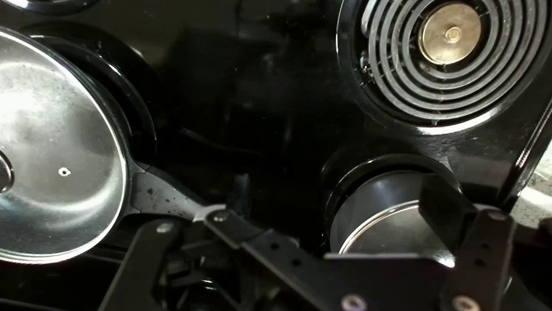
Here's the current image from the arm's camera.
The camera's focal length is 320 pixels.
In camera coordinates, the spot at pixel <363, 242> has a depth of 34.4 centimeters.
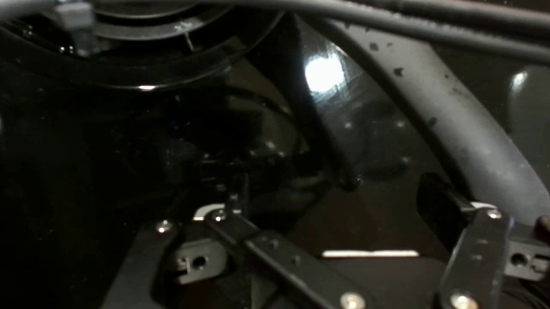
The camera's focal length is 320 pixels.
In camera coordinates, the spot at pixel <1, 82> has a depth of 17.6 centimeters.
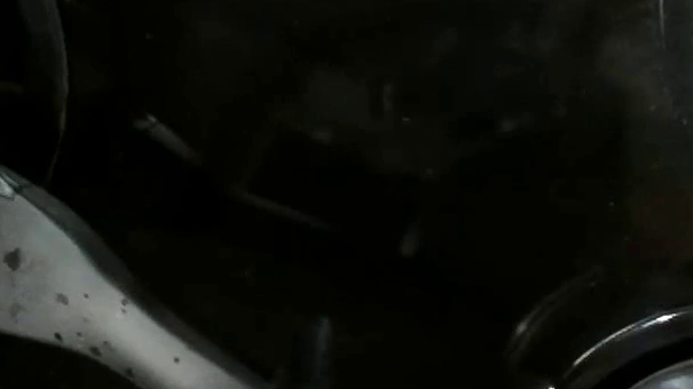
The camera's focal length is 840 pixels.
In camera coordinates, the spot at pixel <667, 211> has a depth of 34.3 centimeters.
